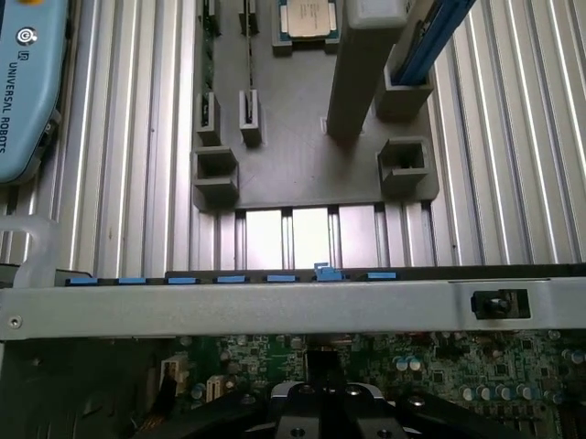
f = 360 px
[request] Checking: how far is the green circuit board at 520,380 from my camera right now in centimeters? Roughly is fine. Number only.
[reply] 26
